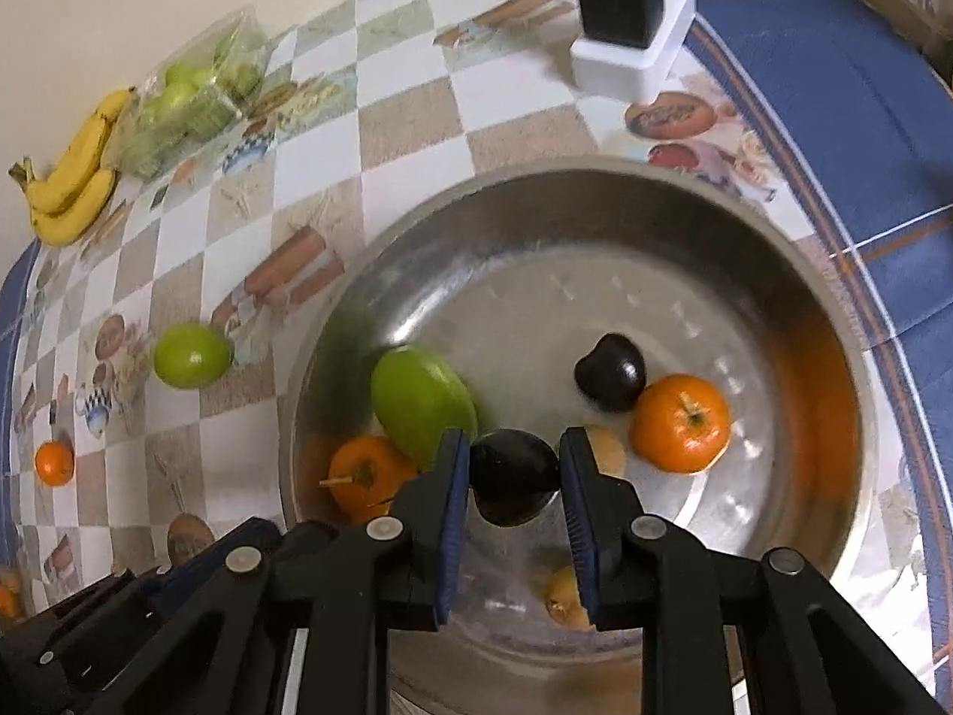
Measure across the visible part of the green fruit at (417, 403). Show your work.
Real span ≈ 3.6 cm
Edge pixels: (383, 428), (457, 375)
Apparent span = √((457 − 383)² + (428 − 375)²) = 91 px
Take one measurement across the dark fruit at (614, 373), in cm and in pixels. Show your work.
Real span ≈ 2.6 cm
Edge pixels: (590, 399), (639, 349)
Apparent span = √((639 − 590)² + (399 − 349)²) = 70 px
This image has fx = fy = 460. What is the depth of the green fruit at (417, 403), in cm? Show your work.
Depth = focal length × real span ÷ apparent span = 460 × 3.6 ÷ 91 = 18.2 cm
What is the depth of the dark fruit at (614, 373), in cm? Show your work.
Depth = focal length × real span ÷ apparent span = 460 × 2.6 ÷ 70 = 17.1 cm
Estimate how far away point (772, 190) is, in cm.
19.5
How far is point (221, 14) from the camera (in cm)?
31.4
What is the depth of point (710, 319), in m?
0.181
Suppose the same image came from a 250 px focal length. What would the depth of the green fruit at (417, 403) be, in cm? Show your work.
Depth = focal length × real span ÷ apparent span = 250 × 3.6 ÷ 91 = 9.9 cm
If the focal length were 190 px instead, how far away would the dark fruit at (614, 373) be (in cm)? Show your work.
Depth = focal length × real span ÷ apparent span = 190 × 2.6 ÷ 70 = 7.1 cm
